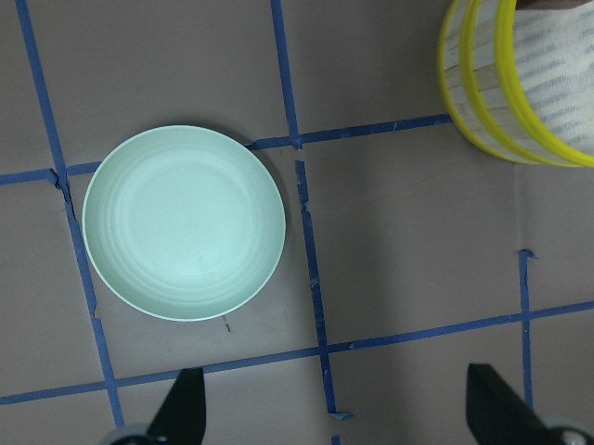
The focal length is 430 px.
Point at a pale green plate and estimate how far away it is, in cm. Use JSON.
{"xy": [184, 223], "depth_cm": 45.6}
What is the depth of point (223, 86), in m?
0.438
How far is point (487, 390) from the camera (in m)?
0.132
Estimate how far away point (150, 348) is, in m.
0.482
